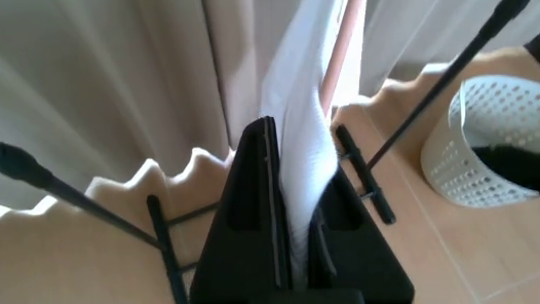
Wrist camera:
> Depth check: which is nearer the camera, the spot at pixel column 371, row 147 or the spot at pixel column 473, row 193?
spot at pixel column 473, row 193
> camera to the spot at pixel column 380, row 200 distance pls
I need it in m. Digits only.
1.223
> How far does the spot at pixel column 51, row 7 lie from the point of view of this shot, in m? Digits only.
0.512
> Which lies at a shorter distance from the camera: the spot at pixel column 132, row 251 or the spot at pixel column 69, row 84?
spot at pixel column 69, row 84
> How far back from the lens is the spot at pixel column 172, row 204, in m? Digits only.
1.217
